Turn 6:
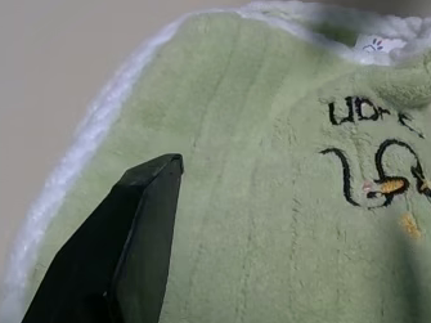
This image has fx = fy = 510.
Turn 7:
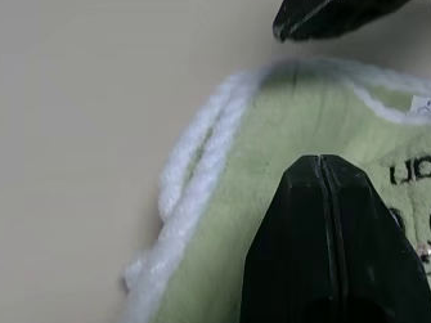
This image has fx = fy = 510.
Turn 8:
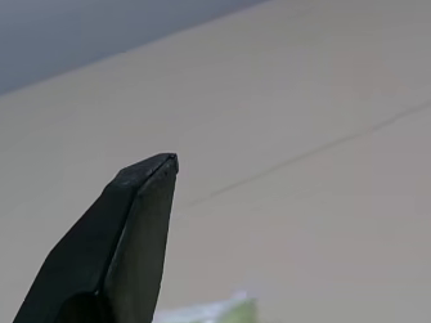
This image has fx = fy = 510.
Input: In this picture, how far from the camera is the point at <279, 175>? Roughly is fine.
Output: 18 in
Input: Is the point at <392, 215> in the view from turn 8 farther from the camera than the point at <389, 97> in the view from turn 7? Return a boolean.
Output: true
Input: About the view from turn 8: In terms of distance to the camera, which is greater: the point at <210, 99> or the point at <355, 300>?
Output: the point at <210, 99>
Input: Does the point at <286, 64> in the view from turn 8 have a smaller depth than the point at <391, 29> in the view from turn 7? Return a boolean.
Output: false
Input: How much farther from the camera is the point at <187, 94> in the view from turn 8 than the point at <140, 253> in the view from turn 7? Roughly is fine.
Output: 19 in
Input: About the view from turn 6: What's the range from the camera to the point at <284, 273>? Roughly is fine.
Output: 6 in
